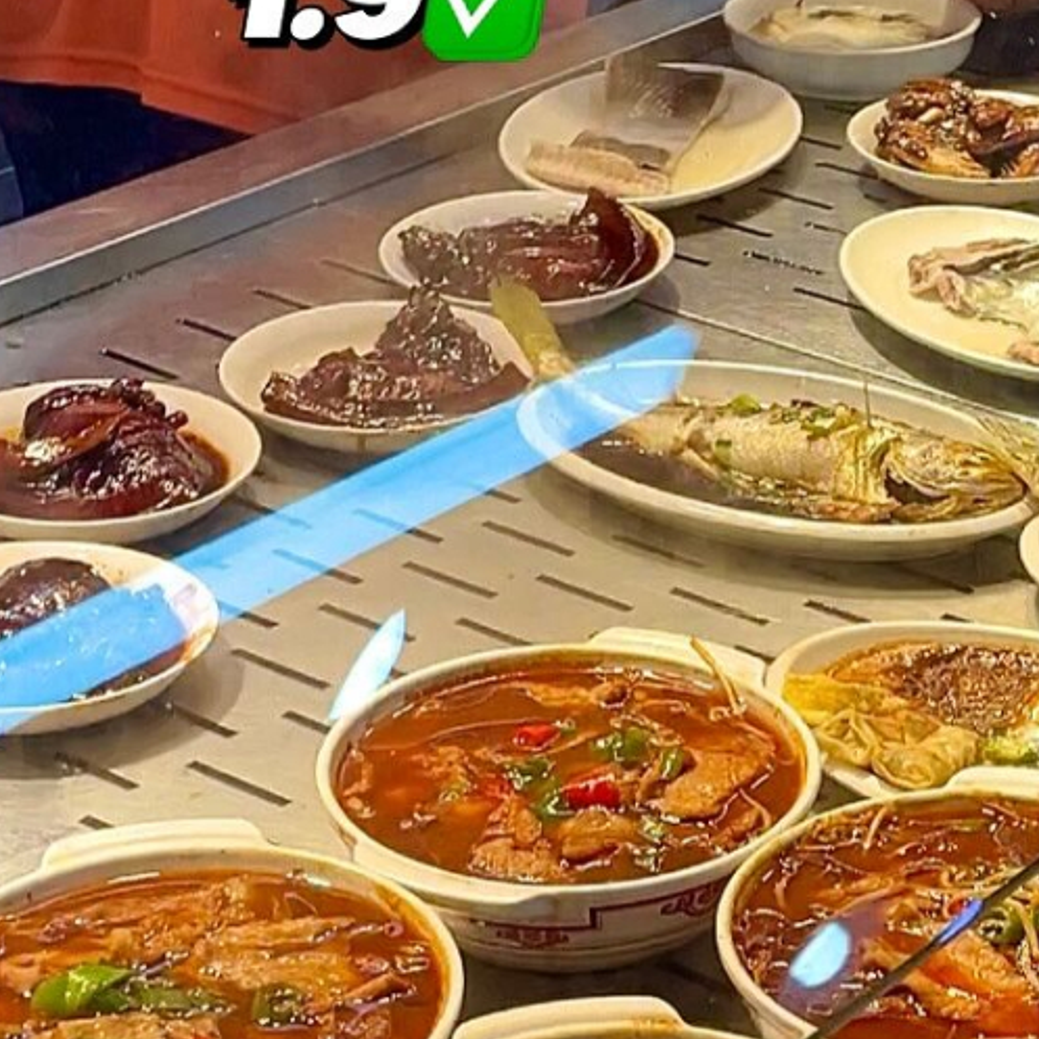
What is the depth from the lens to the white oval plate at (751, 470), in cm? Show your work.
Opposite edges: (558, 454), (1010, 538)
Physical span parallel to the image plane ~ 24.3 cm
Span in pixels = sqrt((1010 - 558)**2 + (538 - 454)**2) = 460 px
Focal length ~ 2650 px
Depth = focal length * physical span / span in pixels = 2650 * 24.3 / 460 = 140.0 cm
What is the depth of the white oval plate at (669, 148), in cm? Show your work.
Opposite edges: (503, 126), (795, 149)
Physical span parallel to the image plane ~ 19.0 cm
Span in pixels = sqrt((795 - 503)**2 + (149 - 126)**2) = 293 px
Depth = focal length * physical span / span in pixels = 2650 * 19.0 / 293 = 171.8 cm
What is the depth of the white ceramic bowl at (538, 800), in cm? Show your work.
Opposite edges: (344, 845), (822, 759)
Physical span parallel to the image plane ~ 21.8 cm
Span in pixels = sqrt((822 - 344)**2 + (845 - 759)**2) = 486 px
Depth = focal length * physical span / span in pixels = 2650 * 21.8 / 486 = 118.9 cm
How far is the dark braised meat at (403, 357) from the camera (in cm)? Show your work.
Opposite edges: (274, 417), (478, 327)
Physical span parallel to the image plane ~ 11.3 cm
Span in pixels = sqrt((478 - 274)**2 + (417 - 327)**2) = 223 px
Depth = focal length * physical span / span in pixels = 2650 * 11.3 / 223 = 134.3 cm
